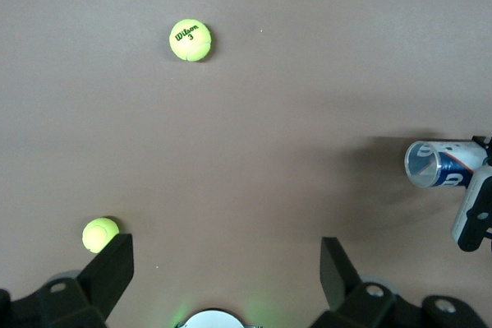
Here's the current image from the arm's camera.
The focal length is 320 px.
Prompt: Tell me whether the jaws would still fall short of the can near column 446, row 164 once pushed 16 cm along their axis.
[a] No
[b] Yes
Response: b

Prompt: wrist cam says up or down from the gripper's centerline for the tennis ball near column 190, row 40?
[a] up
[b] down
Response: a

Prompt: what's the forward distance to the tennis ball near column 190, row 40 from the fingertips along the approach axis
[a] 63 cm
[b] 21 cm
[c] 37 cm
Response: c

Prompt: To center the gripper on the can near column 446, row 164, go left or right?
[a] left
[b] right
Response: b

Prompt: Determine whether the tennis ball near column 190, row 40 is positioned to the right of the gripper in the frame.
[a] No
[b] Yes
Response: a

